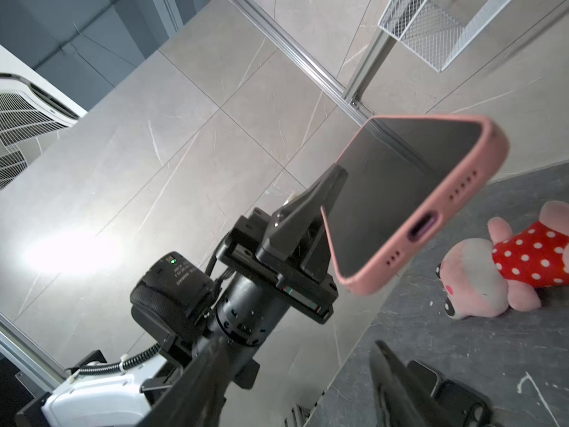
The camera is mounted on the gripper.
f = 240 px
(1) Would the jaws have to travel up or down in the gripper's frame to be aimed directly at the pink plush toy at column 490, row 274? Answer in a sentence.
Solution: Move down.
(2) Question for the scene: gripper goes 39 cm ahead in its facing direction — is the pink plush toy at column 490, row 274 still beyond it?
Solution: Nope.
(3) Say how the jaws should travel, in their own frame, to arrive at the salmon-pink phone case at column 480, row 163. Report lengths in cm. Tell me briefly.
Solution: 5.3 cm to the right, 6.9 cm up and 0.7 cm forward.
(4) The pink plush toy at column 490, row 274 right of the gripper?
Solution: Yep.
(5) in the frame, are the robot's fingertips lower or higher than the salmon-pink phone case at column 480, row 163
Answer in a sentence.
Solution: The robot's fingertips are lower in the frame.
